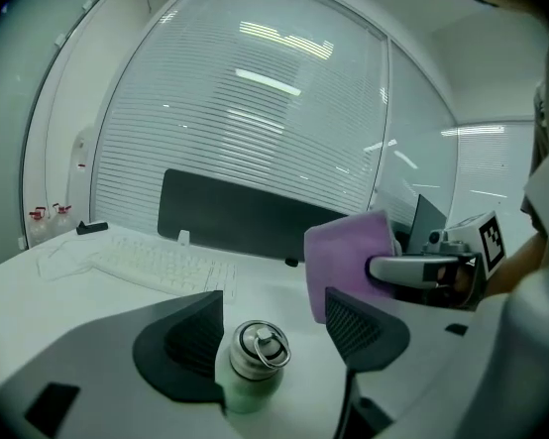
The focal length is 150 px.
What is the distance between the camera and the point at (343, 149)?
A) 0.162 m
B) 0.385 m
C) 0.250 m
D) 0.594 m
D
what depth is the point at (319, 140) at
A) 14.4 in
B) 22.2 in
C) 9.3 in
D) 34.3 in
B
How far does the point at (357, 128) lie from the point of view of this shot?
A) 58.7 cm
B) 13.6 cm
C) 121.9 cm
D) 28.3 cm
A
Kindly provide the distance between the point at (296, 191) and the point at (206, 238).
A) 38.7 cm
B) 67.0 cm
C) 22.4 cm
A
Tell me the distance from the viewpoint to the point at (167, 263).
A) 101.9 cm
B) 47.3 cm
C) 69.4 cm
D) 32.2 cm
D
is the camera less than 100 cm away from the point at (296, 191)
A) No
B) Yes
B
